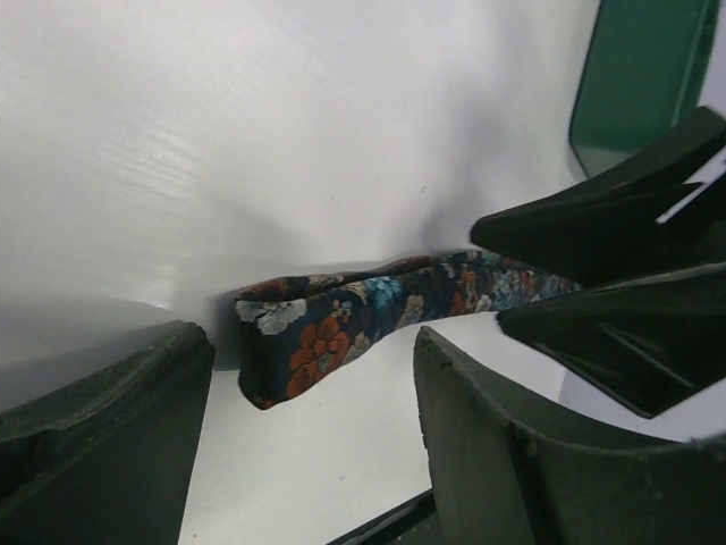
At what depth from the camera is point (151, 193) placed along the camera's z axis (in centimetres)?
12.5

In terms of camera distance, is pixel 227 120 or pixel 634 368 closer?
pixel 227 120

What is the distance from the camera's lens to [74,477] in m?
0.068

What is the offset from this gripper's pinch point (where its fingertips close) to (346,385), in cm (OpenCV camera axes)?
(0.8, 3.5, 8.5)

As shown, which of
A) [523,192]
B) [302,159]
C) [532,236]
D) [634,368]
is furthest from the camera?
[523,192]

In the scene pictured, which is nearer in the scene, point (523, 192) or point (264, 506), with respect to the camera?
point (264, 506)

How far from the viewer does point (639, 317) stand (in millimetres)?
202

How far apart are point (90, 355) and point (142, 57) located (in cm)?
7.5

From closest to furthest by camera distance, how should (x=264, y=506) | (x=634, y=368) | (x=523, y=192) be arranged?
(x=264, y=506), (x=634, y=368), (x=523, y=192)

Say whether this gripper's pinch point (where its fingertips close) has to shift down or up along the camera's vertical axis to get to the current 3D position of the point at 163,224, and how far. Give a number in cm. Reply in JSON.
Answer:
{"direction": "up", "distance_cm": 3.1}

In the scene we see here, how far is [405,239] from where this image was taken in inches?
9.93

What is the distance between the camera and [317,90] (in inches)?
6.78

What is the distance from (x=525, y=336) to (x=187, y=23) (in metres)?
0.169

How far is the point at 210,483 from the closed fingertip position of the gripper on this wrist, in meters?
0.070

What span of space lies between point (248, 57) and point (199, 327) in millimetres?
81

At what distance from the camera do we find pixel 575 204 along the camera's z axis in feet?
0.797

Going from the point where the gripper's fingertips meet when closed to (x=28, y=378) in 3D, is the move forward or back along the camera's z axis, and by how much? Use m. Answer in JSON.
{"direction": "back", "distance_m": 0.041}

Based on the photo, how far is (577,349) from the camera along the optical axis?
0.704ft

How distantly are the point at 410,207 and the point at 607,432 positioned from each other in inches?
7.28

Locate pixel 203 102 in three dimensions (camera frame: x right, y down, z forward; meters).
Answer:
(-0.044, -0.047, 0.133)

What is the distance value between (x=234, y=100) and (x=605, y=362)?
185mm

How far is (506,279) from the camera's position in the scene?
11.80 inches

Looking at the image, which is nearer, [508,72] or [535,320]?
[535,320]

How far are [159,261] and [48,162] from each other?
0.126ft

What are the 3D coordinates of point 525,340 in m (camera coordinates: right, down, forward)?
(0.068, 0.028, 0.211)

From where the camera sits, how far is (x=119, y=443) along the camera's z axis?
8.3 centimetres

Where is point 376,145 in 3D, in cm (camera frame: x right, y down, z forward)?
(0.5, -5.4, 21.1)
